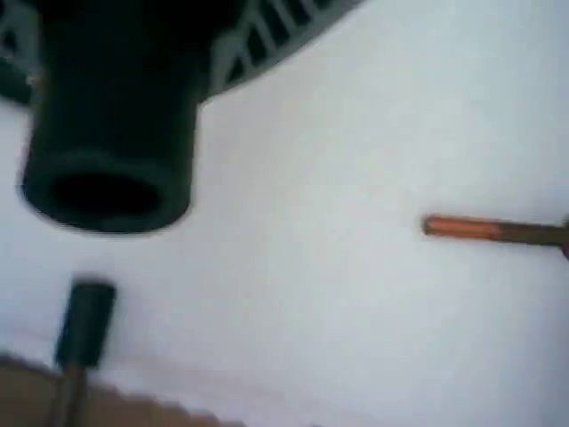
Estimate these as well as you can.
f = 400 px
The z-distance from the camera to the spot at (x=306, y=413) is twenty-nine centimetres.
